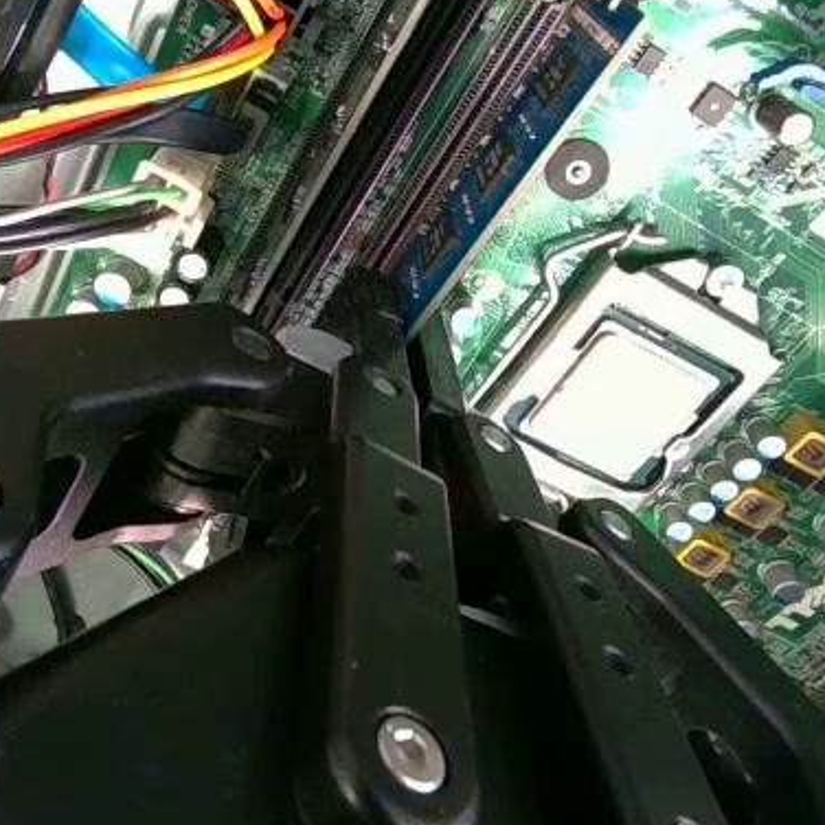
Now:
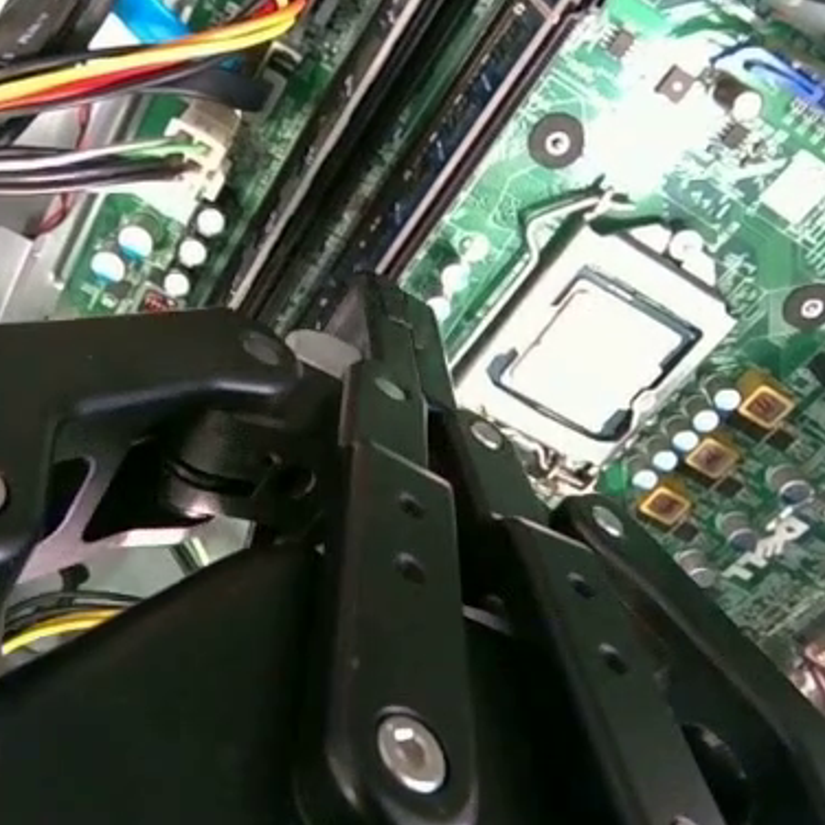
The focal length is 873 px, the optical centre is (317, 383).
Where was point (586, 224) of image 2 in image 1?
[612, 260]
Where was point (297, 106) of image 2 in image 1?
[285, 137]
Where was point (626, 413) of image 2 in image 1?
[658, 461]
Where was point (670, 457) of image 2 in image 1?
[707, 508]
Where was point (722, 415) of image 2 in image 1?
[766, 463]
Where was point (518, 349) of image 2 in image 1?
[538, 396]
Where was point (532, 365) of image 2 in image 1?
[553, 412]
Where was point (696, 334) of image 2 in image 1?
[736, 376]
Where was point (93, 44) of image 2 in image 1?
[40, 90]
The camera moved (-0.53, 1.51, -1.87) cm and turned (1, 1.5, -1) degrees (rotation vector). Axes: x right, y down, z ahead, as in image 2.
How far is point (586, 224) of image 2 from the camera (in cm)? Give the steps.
Match in image 1: (612, 260)
Lens distortion: small
With the camera's turn undone = (612, 260) rotated by (-1, -1.5, 1) degrees = (588, 281)
Disparity in y = 281 - 224 = 57 px
Pixels from centre = 281 - 383 = -102 px
Depth = (focal length * move down - pixels from centre * move ahead) / disparity = (873 * 1.51 - (-102) * (-1.87)) / 57 = (1318.23 - 190.74) / 57 = 1127.49 / 57 = 19.8 cm
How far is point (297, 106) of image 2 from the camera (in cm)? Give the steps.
Match in image 1: (285, 137)
Lens distortion: small
With the camera's turn undone = (285, 137) rotated by (-1, -1.5, 1) degrees = (266, 152)
Disparity in y = 152 - 106 = 46 px
Pixels from centre = 152 - 383 = -231 px
Depth = (focal length * move down - pixels from centre * move ahead) / disparity = (873 * 1.51 - (-231) * (-1.87)) / 46 = (1318.23 - 431.97) / 46 = 886.26 / 46 = 19.3 cm
